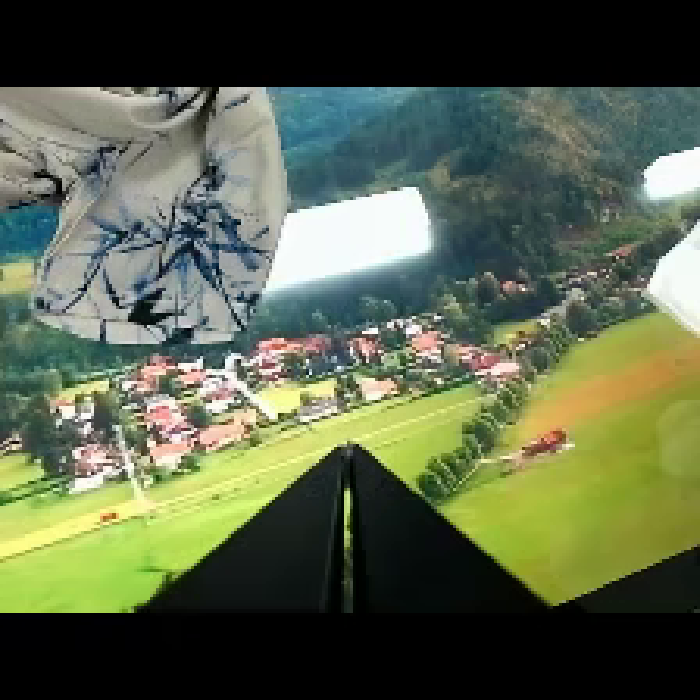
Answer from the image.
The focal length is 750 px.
estimated depth of the surface at 189,379 - 437 millimeters
the surface at 285,245 to the surface at 239,192 straight line - 45 millimeters
the surface at 210,129 distance from lens - 479 millimeters
the surface at 239,192 camera range - 475 millimeters
which nearer the surface at 223,476 or the surface at 523,151 - The surface at 223,476
